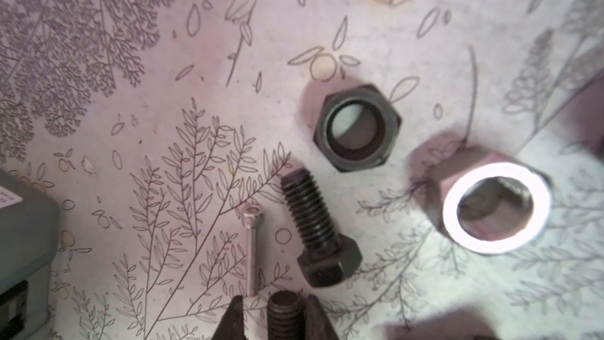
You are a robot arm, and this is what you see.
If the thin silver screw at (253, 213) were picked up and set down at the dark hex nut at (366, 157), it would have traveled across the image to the right.
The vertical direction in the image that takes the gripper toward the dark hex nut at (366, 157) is up.
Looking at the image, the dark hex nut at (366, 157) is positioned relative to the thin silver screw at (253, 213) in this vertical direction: up.
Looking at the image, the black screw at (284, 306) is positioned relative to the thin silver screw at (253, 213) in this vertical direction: down.
